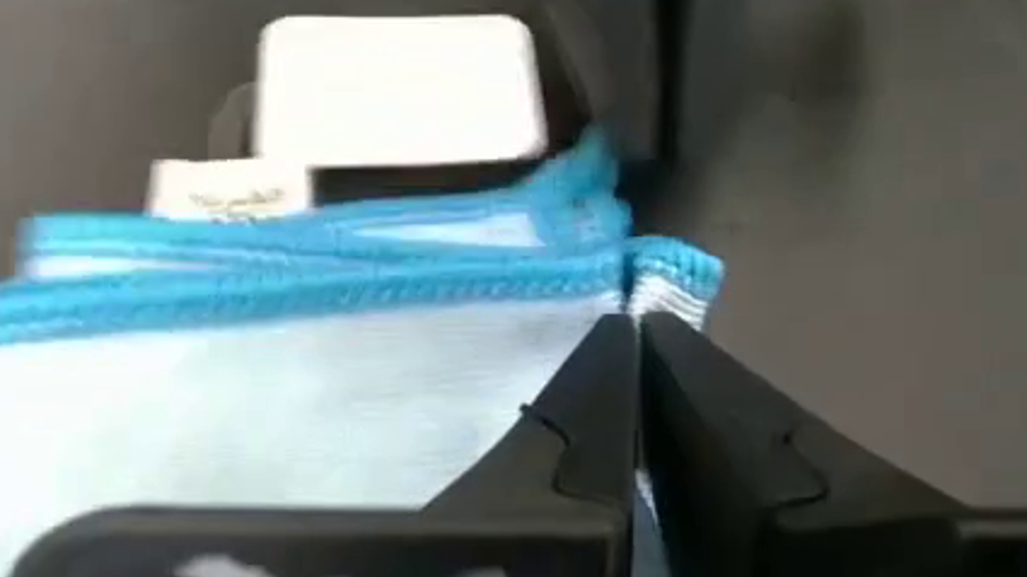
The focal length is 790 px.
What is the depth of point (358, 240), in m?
0.13
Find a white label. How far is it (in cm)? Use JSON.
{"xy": [387, 90], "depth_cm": 15.4}
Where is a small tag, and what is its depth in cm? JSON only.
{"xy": [230, 191], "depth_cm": 13.8}
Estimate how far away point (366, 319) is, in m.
0.12
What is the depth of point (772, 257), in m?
0.14
